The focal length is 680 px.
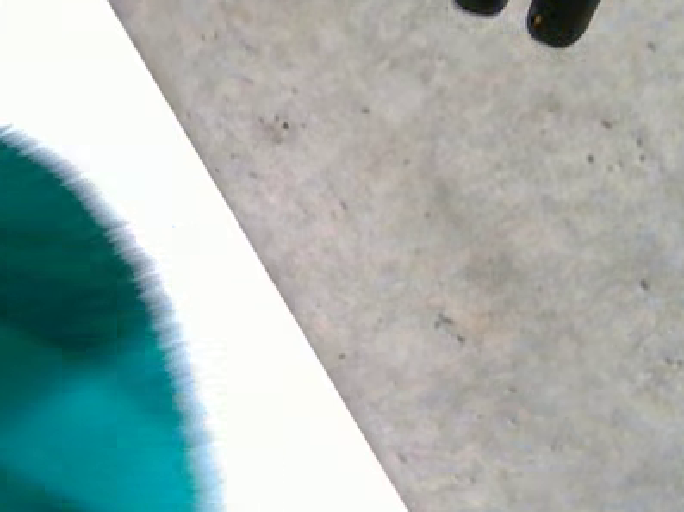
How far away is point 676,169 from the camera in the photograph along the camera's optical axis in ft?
1.650

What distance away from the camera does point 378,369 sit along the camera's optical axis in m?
0.571

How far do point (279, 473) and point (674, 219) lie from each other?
0.330 metres

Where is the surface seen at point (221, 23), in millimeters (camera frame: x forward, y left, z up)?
(550, 101, 195)

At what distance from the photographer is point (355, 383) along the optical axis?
22.72 inches

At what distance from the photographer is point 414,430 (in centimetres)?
57.4

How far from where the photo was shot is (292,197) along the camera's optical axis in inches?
22.13

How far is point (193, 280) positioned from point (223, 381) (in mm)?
72

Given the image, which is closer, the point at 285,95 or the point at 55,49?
the point at 55,49

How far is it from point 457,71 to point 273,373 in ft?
0.867

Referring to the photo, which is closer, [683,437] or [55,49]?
[55,49]

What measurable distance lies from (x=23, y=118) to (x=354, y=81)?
0.269m

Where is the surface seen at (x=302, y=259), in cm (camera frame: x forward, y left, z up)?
(56.9, 3.4, -0.3)

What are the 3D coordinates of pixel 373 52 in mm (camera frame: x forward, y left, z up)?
(530, -24, 161)

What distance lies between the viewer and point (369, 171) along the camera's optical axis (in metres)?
0.546

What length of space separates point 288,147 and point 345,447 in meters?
0.240

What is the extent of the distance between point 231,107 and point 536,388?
0.330 metres

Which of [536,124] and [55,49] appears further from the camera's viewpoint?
[536,124]

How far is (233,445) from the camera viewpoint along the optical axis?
38.1 cm

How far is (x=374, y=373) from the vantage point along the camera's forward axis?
1.878 feet

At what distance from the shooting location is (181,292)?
1.364ft
